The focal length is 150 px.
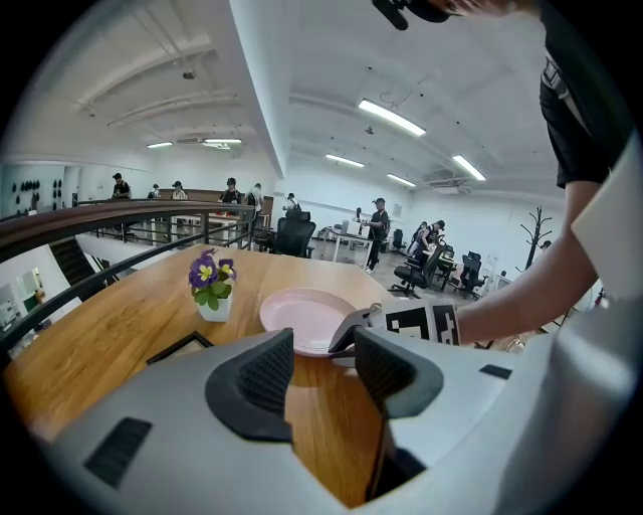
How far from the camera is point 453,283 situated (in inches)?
126.47

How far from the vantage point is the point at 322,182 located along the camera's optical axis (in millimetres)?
5029

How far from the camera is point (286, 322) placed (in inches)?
12.90

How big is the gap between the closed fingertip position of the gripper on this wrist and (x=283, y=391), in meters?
0.06

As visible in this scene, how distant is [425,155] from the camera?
10.924 ft

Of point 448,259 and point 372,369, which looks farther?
point 448,259

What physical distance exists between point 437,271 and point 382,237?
2.29m

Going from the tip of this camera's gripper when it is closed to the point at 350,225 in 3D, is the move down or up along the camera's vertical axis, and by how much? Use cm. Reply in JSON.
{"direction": "up", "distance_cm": 65.7}

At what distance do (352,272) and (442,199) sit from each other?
5957mm

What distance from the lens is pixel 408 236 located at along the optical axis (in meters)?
5.72

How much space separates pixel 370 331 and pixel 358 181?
6.00 metres

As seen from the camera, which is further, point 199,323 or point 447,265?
point 447,265

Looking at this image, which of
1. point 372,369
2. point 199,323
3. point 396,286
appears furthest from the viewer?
point 396,286

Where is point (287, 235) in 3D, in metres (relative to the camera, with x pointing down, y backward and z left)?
(-0.261, -1.861, 0.424)

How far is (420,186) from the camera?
5120 millimetres

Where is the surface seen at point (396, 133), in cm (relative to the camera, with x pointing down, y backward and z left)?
(-289.4, -275.4, -174.8)

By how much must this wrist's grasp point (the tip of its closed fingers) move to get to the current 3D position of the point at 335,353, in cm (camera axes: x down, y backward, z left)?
(10.8, -11.7, -1.4)

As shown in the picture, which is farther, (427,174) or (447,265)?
(427,174)

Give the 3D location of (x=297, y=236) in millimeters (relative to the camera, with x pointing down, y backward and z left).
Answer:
(-246, -1855, 295)

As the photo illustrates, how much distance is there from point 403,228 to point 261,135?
605.4cm

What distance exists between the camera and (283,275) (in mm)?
596

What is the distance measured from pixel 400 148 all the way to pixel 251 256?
15.685 feet

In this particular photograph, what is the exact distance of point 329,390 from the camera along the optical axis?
0.637 feet

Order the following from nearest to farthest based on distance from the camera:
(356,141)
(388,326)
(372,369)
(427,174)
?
(372,369) < (388,326) < (356,141) < (427,174)

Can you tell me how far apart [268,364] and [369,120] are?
4.03 m

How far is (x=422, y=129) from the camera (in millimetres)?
1737

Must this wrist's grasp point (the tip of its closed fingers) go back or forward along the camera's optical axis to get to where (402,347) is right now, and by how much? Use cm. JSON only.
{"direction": "back", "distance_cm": 5.5}
